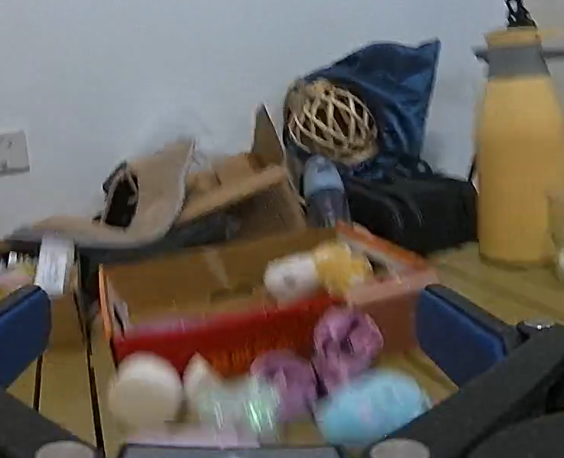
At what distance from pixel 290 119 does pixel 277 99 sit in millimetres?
94

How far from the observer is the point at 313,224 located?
0.944 m

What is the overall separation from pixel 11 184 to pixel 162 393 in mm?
877

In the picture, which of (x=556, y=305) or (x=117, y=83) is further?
(x=117, y=83)

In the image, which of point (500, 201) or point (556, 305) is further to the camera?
point (500, 201)

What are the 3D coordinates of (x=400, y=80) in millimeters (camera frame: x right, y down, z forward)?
(264, -322, 1211)

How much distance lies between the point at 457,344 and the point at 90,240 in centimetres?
74.6

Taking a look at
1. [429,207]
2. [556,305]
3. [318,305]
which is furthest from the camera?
[429,207]

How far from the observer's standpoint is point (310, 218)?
0.953 meters

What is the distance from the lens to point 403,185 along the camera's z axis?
1104 mm

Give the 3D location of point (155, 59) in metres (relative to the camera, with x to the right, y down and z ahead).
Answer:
(-0.279, -0.373, 1.202)

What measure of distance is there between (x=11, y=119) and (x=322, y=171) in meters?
0.677

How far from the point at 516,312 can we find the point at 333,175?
0.459 m

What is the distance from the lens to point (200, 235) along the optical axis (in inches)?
30.60

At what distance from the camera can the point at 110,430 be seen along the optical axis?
469mm

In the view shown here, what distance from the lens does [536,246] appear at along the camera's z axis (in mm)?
720

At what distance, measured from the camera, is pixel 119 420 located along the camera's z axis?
48.4 centimetres

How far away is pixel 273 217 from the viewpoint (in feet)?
3.074

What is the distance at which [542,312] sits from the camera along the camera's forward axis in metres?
0.593

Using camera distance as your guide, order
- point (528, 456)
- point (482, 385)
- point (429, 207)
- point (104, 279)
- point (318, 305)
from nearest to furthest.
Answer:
point (528, 456)
point (482, 385)
point (318, 305)
point (104, 279)
point (429, 207)

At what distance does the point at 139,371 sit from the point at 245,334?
115 mm

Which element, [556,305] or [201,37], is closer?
[556,305]

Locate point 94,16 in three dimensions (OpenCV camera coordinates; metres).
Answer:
(-0.407, -0.458, 1.136)
